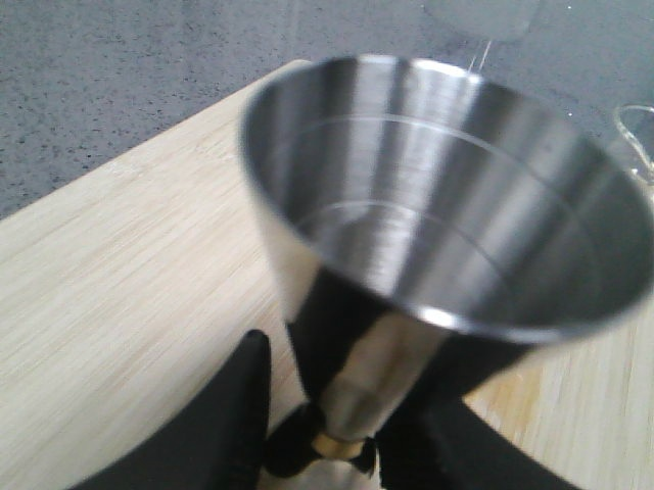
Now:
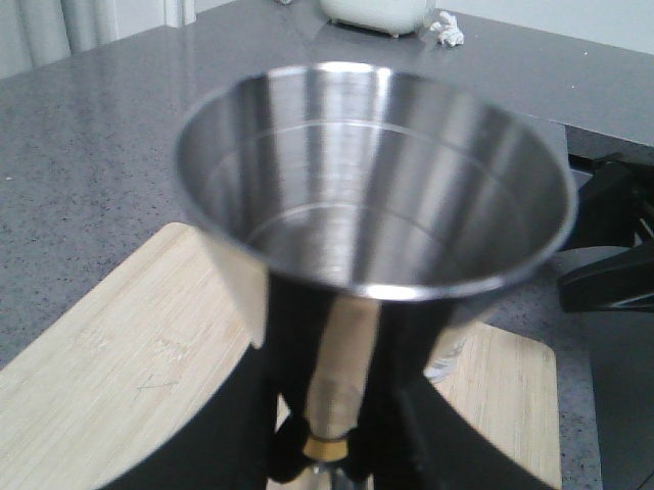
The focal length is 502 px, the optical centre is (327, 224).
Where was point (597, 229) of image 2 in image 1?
out of view
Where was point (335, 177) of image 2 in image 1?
moved
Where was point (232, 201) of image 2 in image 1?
moved
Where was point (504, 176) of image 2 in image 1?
moved
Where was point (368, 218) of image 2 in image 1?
moved
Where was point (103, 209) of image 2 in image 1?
[222, 41]
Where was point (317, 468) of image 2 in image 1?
moved
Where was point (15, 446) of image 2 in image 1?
[128, 236]
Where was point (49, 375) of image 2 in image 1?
[168, 175]
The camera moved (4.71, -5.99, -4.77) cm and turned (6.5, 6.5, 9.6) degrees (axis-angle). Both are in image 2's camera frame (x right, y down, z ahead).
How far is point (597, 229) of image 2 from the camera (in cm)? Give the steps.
In image 1: out of view, so can't triangulate
Depth by eye ≈ 31.2 cm
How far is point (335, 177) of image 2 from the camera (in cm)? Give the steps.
In image 1: it moved, so can't triangulate
Depth by eye ≈ 11.4 cm
